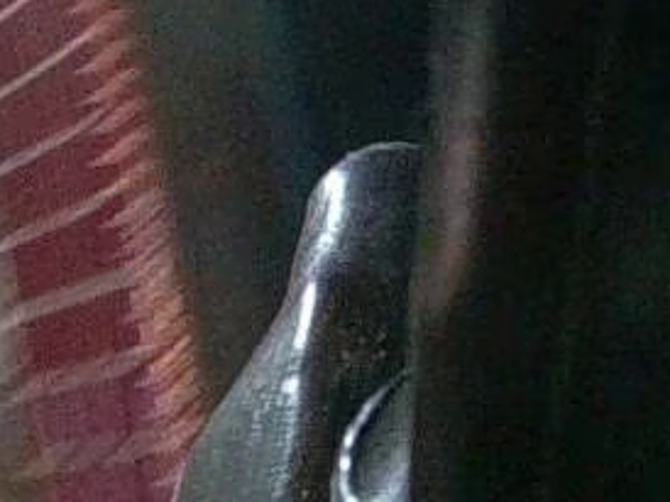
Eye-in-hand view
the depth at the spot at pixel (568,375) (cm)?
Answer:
5.6
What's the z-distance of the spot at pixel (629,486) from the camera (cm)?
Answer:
5.7
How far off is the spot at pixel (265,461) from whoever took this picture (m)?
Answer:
0.064
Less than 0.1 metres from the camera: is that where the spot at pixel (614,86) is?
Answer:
Yes
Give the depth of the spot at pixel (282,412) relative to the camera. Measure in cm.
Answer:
6.6
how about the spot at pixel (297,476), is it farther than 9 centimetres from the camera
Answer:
No
